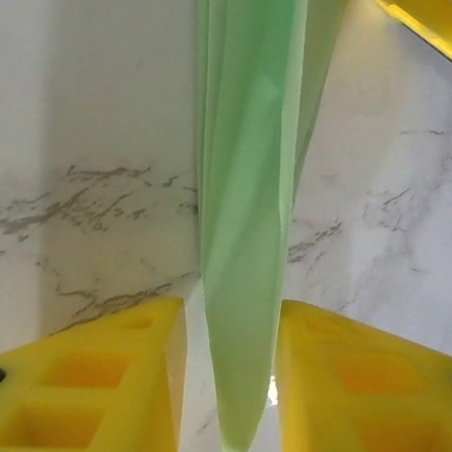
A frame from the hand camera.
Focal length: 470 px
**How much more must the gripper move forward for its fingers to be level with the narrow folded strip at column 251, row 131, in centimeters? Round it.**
2 cm

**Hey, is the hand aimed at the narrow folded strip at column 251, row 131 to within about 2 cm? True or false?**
False

